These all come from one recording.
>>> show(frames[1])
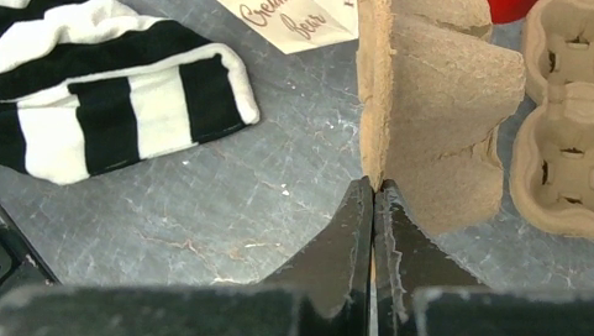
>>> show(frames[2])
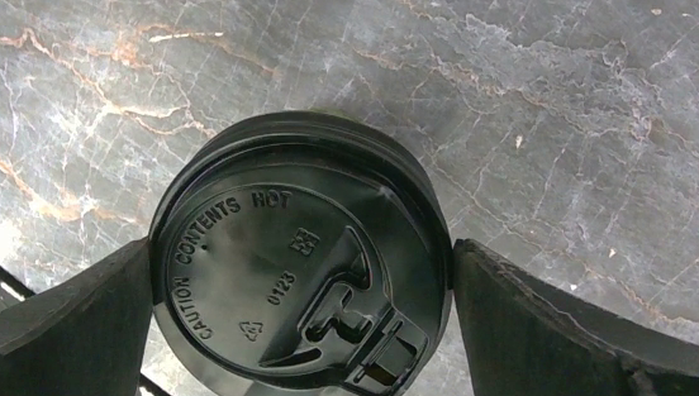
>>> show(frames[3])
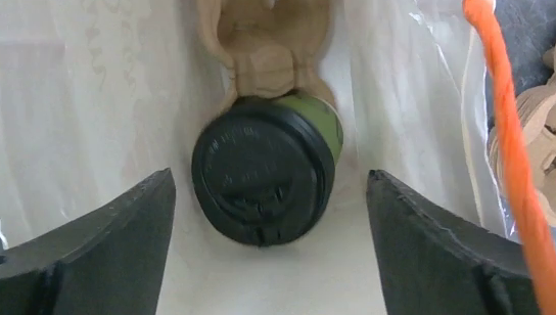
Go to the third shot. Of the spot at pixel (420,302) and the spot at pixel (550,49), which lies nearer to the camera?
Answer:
the spot at pixel (420,302)
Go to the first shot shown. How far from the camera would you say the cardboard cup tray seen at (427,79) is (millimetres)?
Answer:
~129 millimetres
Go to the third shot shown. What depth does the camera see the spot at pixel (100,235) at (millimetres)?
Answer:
~89 millimetres
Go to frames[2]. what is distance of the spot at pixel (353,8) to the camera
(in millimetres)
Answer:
~234 millimetres
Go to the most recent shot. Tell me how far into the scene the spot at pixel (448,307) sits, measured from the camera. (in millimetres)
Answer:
~80 millimetres
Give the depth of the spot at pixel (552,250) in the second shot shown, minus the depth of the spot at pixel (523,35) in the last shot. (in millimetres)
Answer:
-142 millimetres
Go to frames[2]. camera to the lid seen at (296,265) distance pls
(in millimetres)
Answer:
~142 millimetres
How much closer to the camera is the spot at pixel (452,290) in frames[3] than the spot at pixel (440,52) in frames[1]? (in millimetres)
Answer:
54 millimetres
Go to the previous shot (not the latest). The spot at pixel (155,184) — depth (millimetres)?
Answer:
~259 millimetres
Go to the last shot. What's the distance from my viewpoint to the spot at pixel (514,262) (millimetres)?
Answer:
~75 millimetres
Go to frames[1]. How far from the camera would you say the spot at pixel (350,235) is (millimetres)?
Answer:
~101 millimetres
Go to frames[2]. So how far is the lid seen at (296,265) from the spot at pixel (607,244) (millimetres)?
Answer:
~185 millimetres
